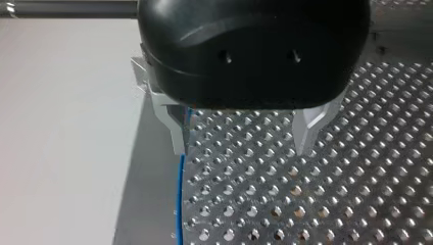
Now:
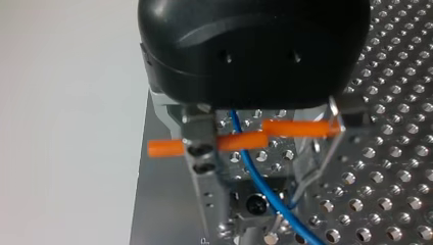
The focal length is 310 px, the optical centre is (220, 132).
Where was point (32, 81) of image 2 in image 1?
[23, 143]
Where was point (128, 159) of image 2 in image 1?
[104, 231]
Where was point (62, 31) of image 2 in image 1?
[57, 92]
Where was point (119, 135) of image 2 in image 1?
[99, 204]
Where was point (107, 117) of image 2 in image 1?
[90, 185]
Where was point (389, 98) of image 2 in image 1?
[352, 180]
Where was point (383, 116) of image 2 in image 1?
[345, 199]
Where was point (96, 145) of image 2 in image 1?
[76, 214]
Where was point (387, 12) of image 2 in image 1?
[357, 92]
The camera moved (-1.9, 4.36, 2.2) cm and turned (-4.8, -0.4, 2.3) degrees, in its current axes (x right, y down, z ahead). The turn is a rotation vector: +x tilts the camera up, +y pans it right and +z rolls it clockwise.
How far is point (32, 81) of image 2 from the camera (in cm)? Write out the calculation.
Same point in image 1: (23, 143)
Lens distortion: small
With the camera's turn undone = (23, 143) rotated by (4.8, 0.4, -2.3) degrees = (26, 125)
Parallax in y = 125 - 81 = 44 px
Pixels from centre = 125 - 132 = -7 px
Depth = (focal length · move down - pixels from centre · move ahead) / parallax = (310 · 4.36 - (-7) · 2.2) / 44 = (1351.6 - (-15.4)) / 44 = 1367 / 44 = 31.1 cm
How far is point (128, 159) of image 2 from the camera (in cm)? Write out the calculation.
Same point in image 1: (104, 231)
Lens distortion: small
With the camera's turn undone = (104, 231) rotated by (4.8, 0.4, -2.3) degrees = (113, 207)
Parallax in y = 207 - 159 = 48 px
Pixels from centre = 207 - 132 = 75 px
Depth = (focal length · move down - pixels from centre · move ahead) / parallax = (310 · 4.36 - 75 · 2.2) / 48 = (1351.6 - 165) / 48 = 1186.6 / 48 = 24.7 cm
